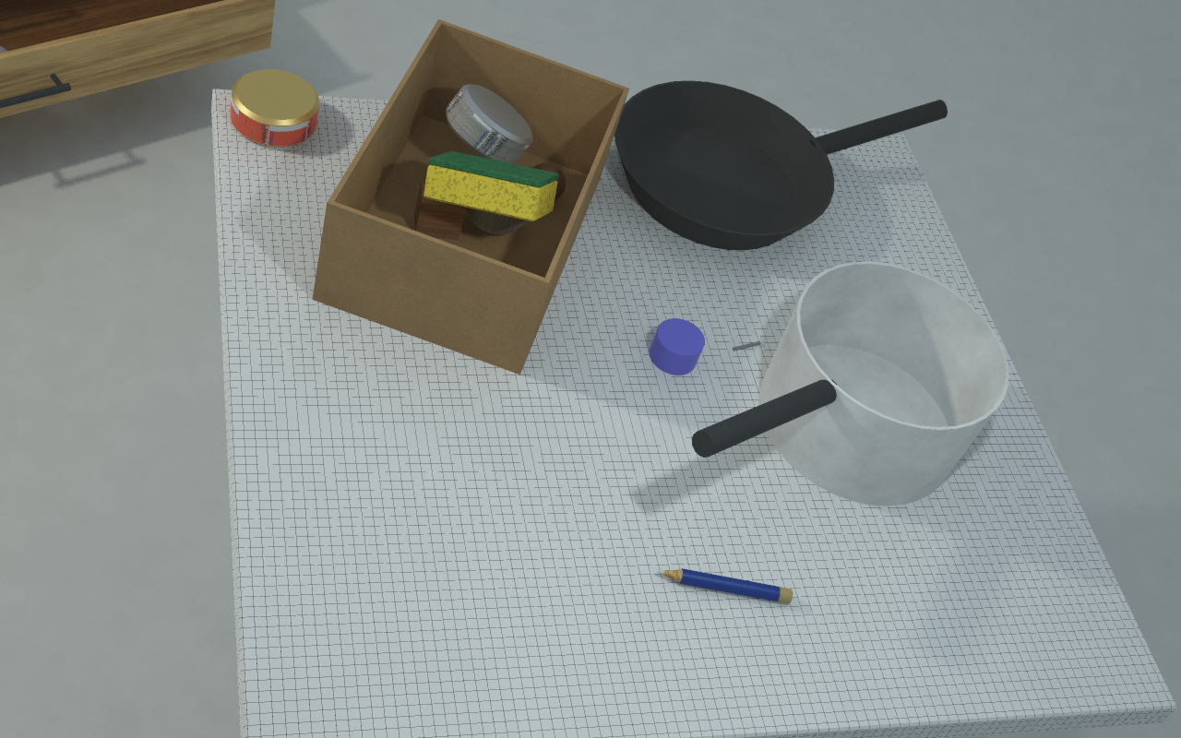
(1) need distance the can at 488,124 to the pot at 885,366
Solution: 0.45 meters
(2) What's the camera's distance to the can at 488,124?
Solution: 1.42 meters
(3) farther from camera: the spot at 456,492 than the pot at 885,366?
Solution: nope
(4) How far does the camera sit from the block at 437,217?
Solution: 1.43 meters
